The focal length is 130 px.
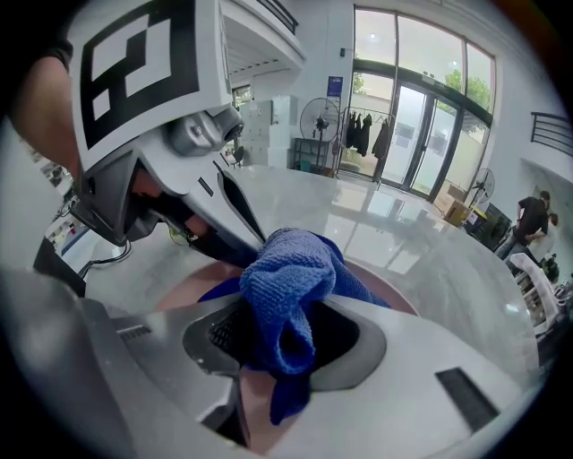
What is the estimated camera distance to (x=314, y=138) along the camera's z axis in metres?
2.651

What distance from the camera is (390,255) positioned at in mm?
199

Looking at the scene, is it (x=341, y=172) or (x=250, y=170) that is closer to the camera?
(x=250, y=170)

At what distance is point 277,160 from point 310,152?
0.768 m

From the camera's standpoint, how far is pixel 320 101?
7.148ft

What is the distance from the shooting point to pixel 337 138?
2236 millimetres

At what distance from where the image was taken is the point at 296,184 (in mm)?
409

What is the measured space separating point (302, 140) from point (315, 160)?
0.527 m

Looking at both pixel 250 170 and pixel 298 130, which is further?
pixel 298 130

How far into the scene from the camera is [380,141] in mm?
2204

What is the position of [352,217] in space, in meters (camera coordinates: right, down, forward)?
(0.147, -0.019, 0.284)

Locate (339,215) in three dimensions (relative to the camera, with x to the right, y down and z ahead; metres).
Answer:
(0.117, -0.023, 0.287)

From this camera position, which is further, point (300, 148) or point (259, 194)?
point (300, 148)

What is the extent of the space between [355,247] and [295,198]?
0.617 feet

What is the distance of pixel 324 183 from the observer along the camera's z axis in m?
0.428

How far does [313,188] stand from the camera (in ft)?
1.272

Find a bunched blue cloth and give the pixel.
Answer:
[292,277]

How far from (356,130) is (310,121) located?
3.289 ft
